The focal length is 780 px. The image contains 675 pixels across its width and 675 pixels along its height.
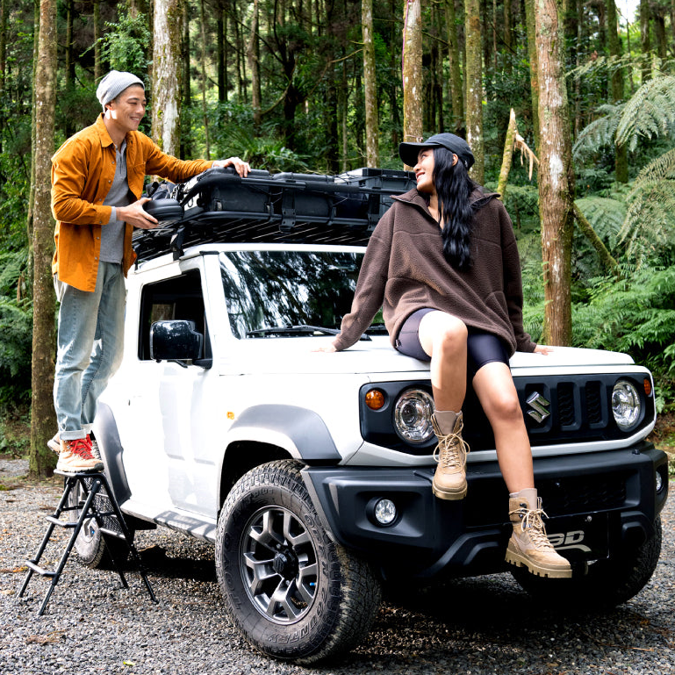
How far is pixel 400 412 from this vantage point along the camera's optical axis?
11.0 ft

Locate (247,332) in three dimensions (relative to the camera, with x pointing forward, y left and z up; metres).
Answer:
(4.34, 0.50, 0.03)

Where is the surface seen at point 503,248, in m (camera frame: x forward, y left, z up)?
(4.04, -0.85, 0.46)

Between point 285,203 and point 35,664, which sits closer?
point 35,664

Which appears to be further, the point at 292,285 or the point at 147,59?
the point at 147,59

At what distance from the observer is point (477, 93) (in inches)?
534

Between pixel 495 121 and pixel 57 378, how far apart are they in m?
17.5

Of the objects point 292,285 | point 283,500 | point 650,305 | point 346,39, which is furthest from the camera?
point 346,39

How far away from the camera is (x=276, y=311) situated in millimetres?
4489

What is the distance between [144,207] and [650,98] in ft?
23.5

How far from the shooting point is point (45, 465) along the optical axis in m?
10.7

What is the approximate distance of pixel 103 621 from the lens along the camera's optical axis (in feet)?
14.3

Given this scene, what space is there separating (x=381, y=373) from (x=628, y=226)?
783 centimetres

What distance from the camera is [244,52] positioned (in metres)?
27.7

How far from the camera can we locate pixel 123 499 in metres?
5.28

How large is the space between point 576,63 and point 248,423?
1968cm

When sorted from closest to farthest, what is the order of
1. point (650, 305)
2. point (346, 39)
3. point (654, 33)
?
point (650, 305)
point (346, 39)
point (654, 33)

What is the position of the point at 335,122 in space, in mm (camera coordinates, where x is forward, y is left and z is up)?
(23888, 54, 6559)

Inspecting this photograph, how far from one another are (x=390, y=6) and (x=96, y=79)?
10.7m

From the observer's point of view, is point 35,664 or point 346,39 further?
point 346,39

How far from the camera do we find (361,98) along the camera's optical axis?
85.4 ft

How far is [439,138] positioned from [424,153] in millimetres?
103

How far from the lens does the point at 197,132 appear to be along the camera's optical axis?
2899 cm
